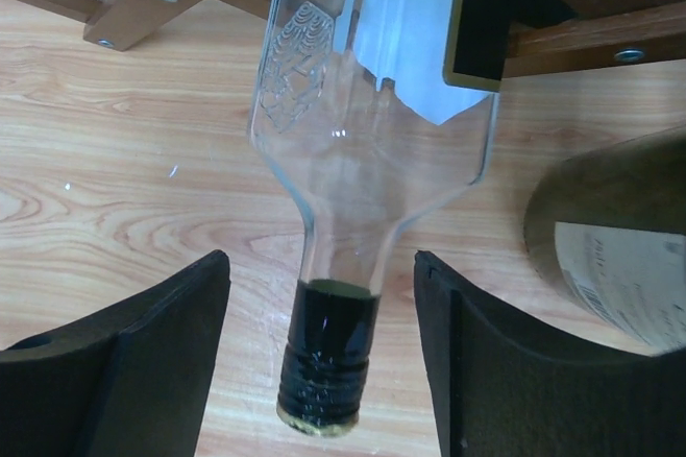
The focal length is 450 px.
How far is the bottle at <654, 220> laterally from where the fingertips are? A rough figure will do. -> Around 3 in right.
